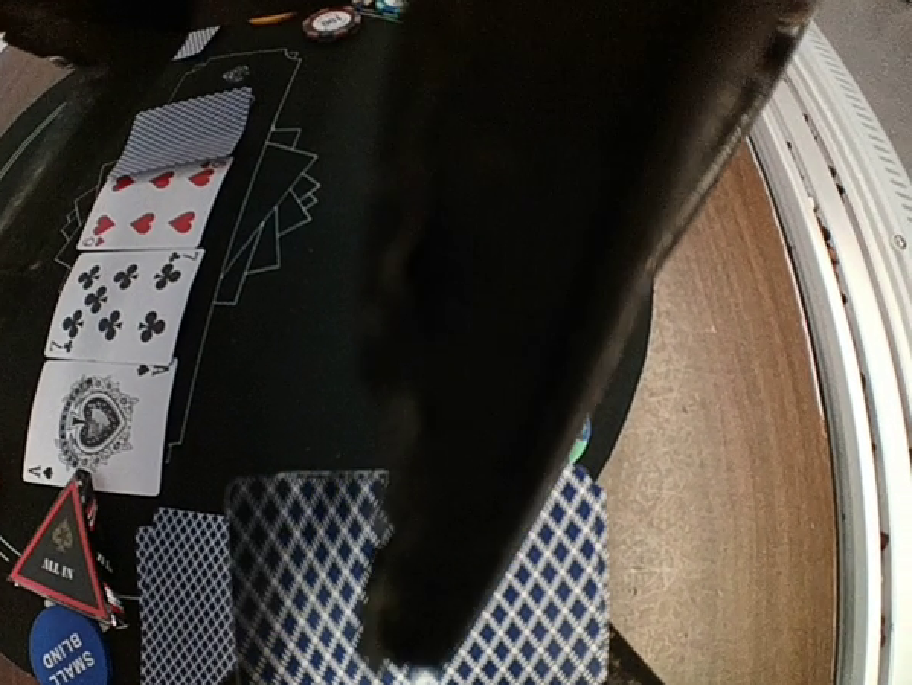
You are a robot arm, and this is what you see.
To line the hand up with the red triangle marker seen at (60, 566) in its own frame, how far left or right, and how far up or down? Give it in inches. left: 6.3 / down: 2.2
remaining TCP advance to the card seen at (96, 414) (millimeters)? 107
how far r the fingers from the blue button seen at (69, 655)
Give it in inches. 7.2
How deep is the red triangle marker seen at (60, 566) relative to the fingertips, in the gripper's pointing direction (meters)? 0.052
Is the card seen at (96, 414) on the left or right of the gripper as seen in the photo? left
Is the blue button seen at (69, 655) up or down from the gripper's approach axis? down
